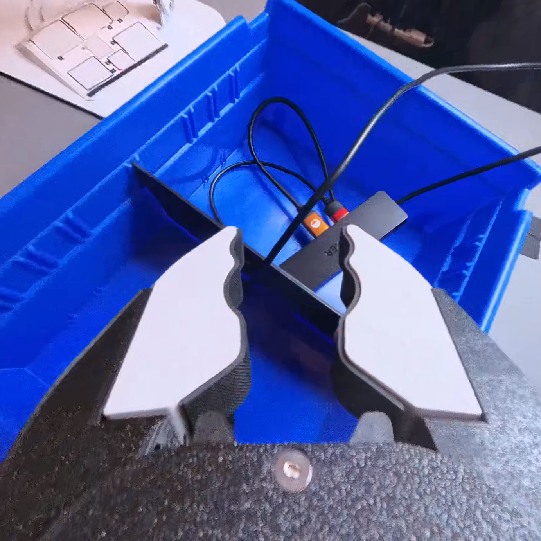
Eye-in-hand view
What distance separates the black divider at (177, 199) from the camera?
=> 18.3 centimetres
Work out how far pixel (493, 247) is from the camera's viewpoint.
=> 17.8 centimetres
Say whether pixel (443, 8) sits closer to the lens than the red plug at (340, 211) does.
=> no
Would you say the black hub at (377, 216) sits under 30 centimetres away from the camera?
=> yes
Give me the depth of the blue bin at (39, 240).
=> 16.6 centimetres
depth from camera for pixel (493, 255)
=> 17.3 centimetres
